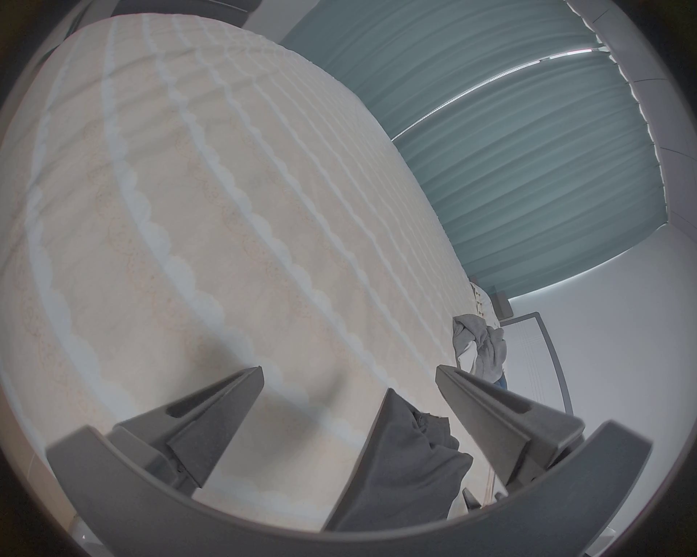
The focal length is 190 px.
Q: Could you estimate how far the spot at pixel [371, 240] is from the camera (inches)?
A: Estimated at 11.2 inches.
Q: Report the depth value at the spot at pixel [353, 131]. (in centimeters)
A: The depth is 45.5 centimeters.
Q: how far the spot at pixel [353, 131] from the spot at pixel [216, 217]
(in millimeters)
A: The distance is about 518 millimeters.
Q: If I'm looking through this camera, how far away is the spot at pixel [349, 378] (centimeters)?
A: Roughly 16.6 centimeters.
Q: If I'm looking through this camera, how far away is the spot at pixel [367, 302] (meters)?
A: Around 0.226 meters.
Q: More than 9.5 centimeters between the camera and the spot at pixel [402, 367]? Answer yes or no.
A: yes
